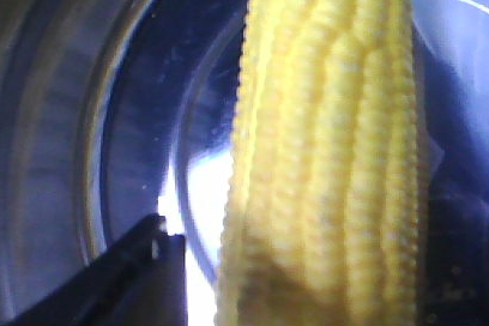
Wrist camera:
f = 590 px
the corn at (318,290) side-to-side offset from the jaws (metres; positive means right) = -0.003
